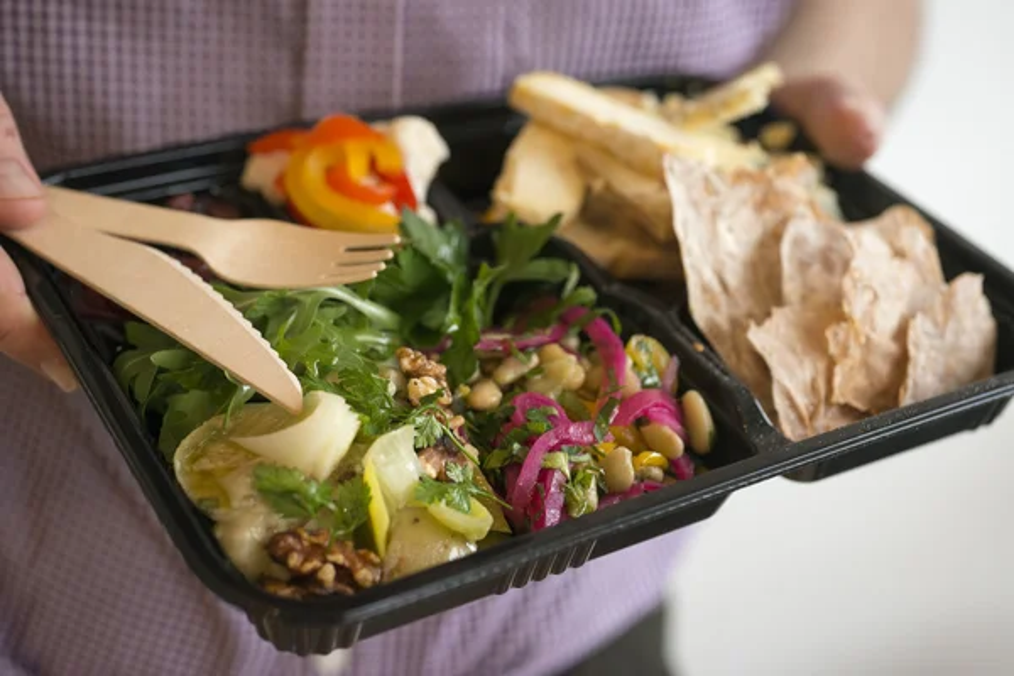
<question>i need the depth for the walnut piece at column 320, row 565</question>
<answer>From the viewpoint of this photo, the walnut piece at column 320, row 565 is 0.438 m away.</answer>
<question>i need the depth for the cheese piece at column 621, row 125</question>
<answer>From the viewpoint of this photo, the cheese piece at column 621, row 125 is 0.598 m away.</answer>
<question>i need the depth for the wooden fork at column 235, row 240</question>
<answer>From the viewpoint of this photo, the wooden fork at column 235, row 240 is 0.523 m away.</answer>
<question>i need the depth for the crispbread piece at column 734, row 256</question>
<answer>From the viewpoint of this photo, the crispbread piece at column 734, row 256 is 0.568 m away.</answer>
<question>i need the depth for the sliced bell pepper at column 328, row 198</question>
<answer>From the viewpoint of this photo, the sliced bell pepper at column 328, row 198 is 0.555 m away.</answer>
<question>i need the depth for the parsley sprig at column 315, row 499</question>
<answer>From the viewpoint of this photo, the parsley sprig at column 315, row 499 is 0.448 m away.</answer>
